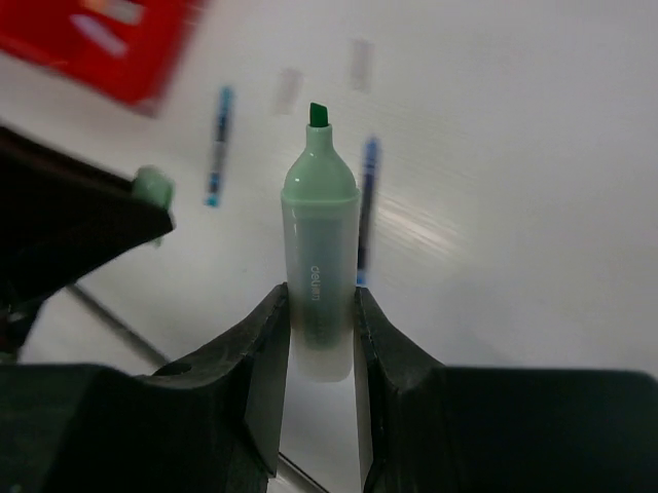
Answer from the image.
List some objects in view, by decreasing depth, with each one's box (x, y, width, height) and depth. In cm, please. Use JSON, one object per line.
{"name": "blue pen", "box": [206, 86, 27, 121], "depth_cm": 38.1}
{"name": "red plastic box", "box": [0, 0, 205, 114], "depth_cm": 37.8}
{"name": "blue pen", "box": [357, 137, 23, 150], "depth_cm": 31.9}

